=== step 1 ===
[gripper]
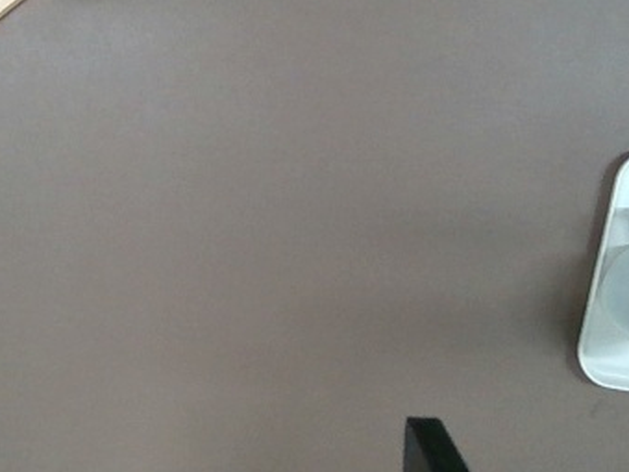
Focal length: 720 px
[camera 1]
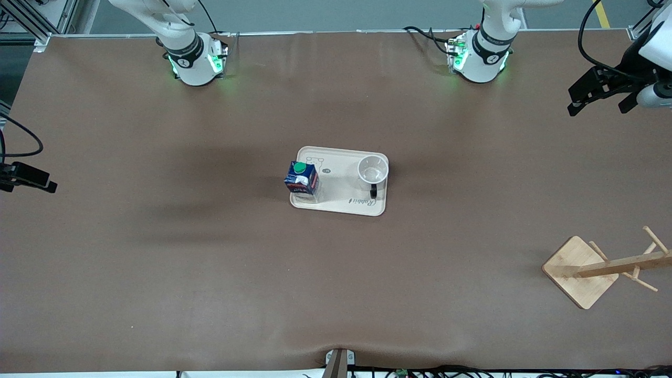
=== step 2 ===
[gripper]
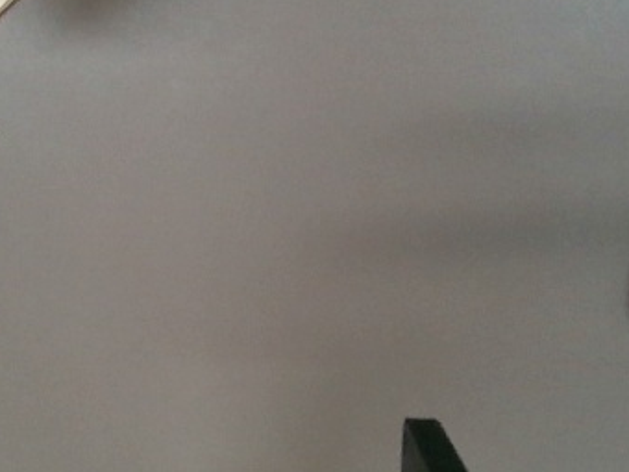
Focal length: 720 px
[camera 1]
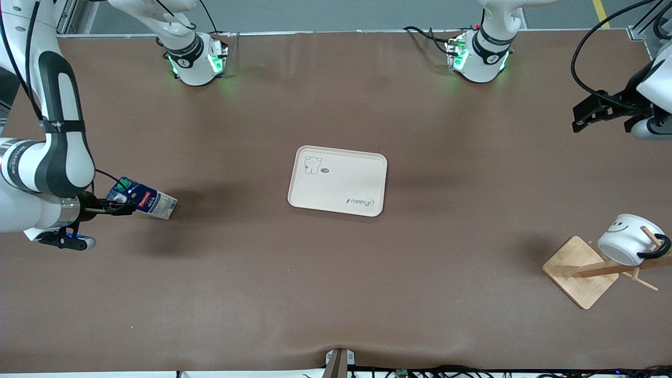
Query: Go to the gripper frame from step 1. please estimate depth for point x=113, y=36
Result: Roughly 61.3 centimetres from the viewpoint.
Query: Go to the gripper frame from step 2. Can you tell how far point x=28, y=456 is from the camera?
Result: Its depth is about 68.1 centimetres.
